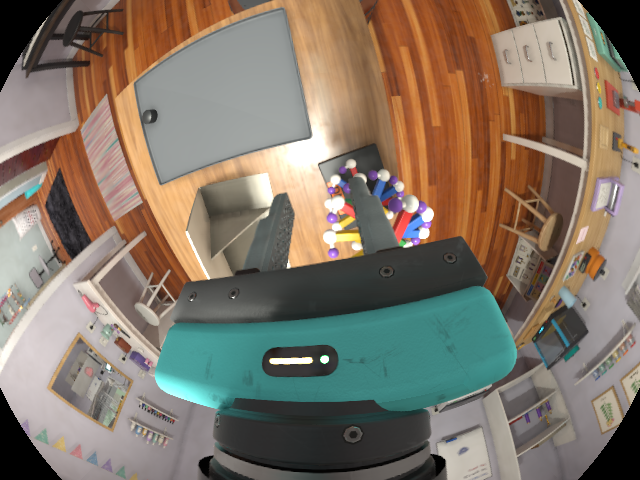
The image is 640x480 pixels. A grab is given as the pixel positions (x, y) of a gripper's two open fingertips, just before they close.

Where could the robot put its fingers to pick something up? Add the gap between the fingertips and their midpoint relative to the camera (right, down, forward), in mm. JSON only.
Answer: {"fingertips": [[151, 126], [152, 105]], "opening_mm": 58, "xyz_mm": [-424, -313, 351]}

